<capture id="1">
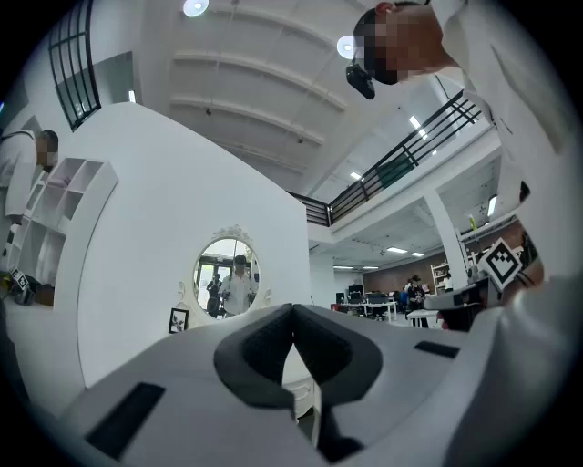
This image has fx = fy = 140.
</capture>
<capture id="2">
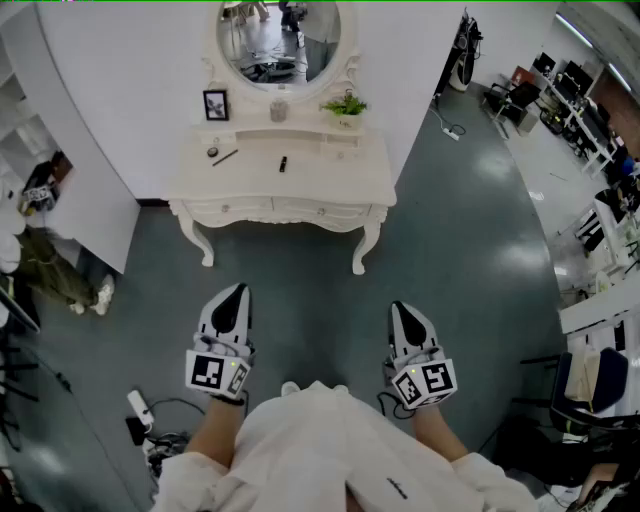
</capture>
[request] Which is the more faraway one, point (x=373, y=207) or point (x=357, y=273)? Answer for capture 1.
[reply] Point (x=357, y=273).
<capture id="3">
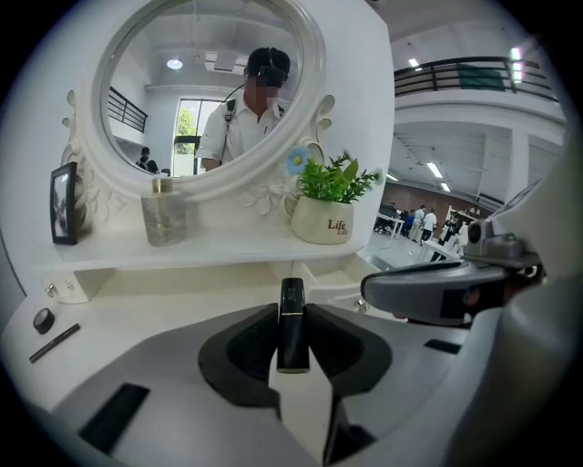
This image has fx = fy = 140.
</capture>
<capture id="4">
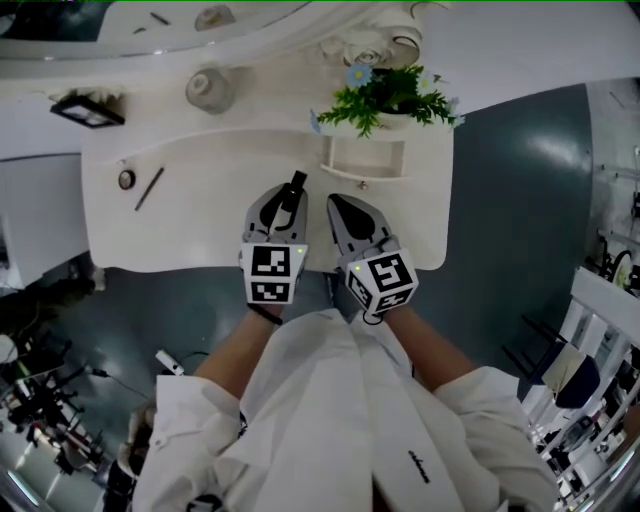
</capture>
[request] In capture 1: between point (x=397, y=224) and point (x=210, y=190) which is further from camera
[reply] Point (x=397, y=224).
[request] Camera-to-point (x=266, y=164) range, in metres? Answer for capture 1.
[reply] 5.02 m.
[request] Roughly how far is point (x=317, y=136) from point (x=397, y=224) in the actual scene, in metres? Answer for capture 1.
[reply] 3.96 m.
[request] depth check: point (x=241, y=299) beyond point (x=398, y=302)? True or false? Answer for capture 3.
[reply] True.
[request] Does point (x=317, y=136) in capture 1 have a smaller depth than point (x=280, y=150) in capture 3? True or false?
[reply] False.
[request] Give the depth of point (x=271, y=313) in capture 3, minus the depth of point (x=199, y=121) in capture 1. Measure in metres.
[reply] -3.21 m.
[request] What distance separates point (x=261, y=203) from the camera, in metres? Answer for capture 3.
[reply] 0.28 m.
